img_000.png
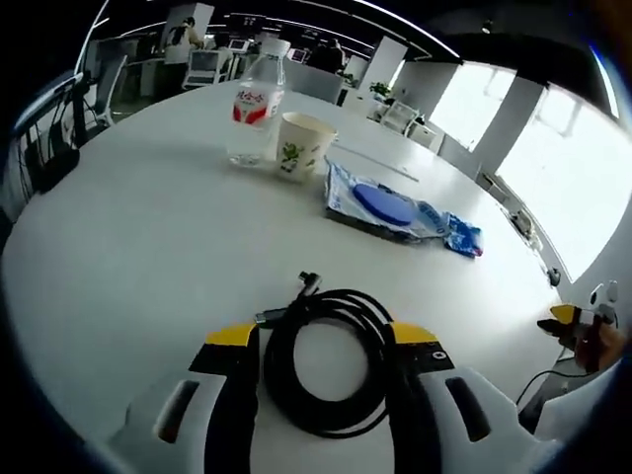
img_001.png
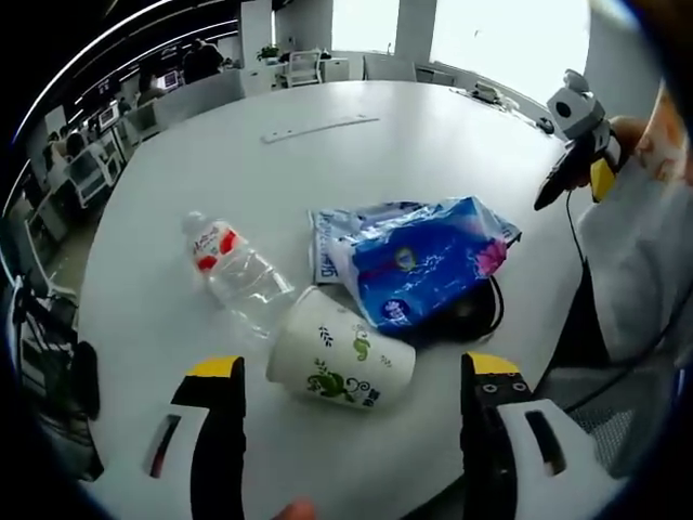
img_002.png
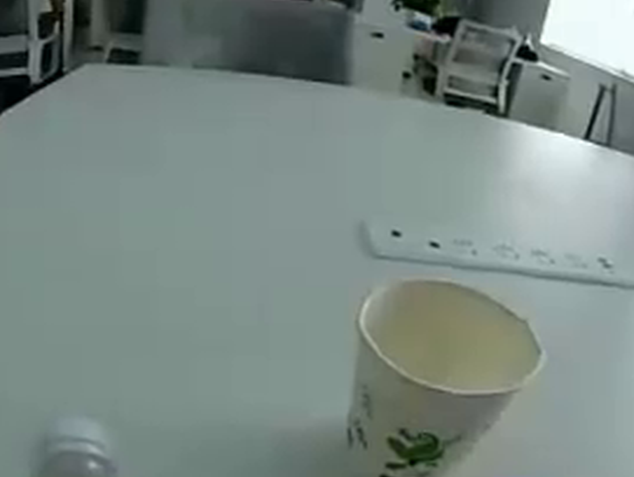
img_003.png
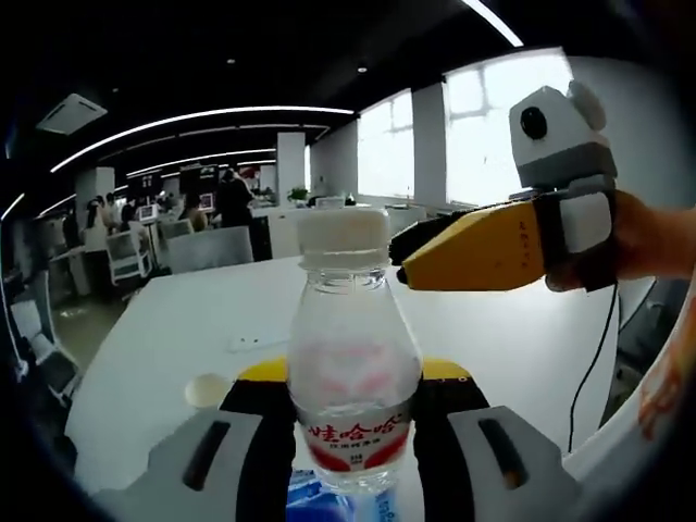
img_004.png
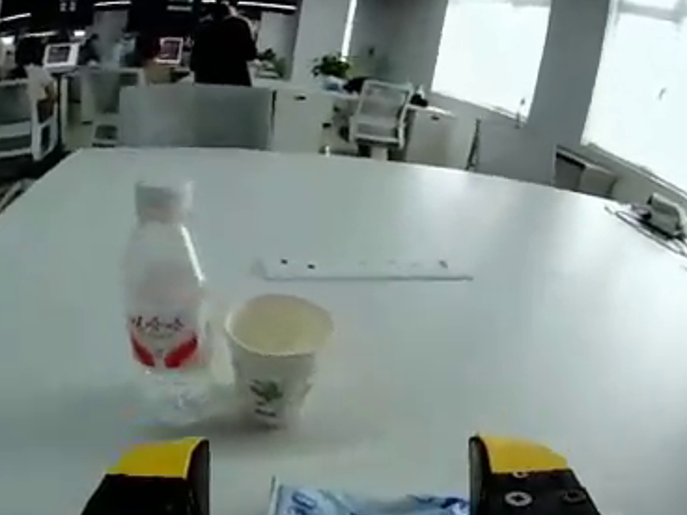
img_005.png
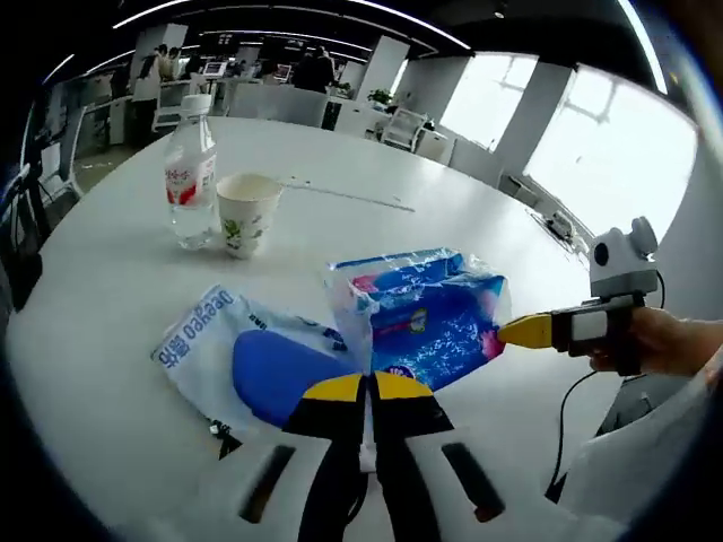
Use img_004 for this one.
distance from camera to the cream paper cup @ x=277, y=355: 22.5 centimetres
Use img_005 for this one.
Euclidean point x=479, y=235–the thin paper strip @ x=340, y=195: 34.4 centimetres
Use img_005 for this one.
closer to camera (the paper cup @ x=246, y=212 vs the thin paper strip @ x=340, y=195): the paper cup
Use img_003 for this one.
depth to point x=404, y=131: 315.6 centimetres
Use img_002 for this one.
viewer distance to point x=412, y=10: 334.4 centimetres
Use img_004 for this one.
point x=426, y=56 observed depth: 437.8 centimetres
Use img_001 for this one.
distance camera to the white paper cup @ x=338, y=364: 12.0 centimetres
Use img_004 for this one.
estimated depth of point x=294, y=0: 512.1 centimetres
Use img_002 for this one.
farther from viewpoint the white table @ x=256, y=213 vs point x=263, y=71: point x=263, y=71
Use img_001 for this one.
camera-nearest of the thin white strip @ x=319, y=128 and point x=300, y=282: point x=300, y=282
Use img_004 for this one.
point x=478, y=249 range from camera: 63.3 centimetres
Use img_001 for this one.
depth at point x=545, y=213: 32.1 centimetres
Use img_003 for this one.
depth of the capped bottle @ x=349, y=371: 6.4 centimetres
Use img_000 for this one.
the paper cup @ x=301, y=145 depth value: 22.8 centimetres
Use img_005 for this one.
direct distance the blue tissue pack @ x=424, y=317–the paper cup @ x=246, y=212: 18.4 centimetres
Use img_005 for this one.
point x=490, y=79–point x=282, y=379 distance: 442.2 centimetres
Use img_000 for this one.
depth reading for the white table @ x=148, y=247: 13.5 centimetres
